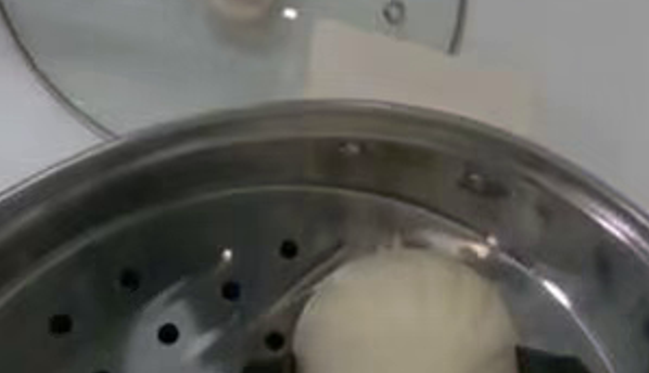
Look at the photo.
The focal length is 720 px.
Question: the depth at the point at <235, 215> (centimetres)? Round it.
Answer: Approximately 25 cm.

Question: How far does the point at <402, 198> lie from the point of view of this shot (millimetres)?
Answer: 259 mm, roughly.

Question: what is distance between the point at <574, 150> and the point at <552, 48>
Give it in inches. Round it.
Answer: About 3 in.

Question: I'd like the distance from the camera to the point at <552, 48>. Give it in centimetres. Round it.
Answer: 48 cm.

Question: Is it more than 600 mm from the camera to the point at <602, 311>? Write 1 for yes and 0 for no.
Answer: 0

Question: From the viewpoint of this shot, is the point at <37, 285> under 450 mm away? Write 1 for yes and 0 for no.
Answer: 1

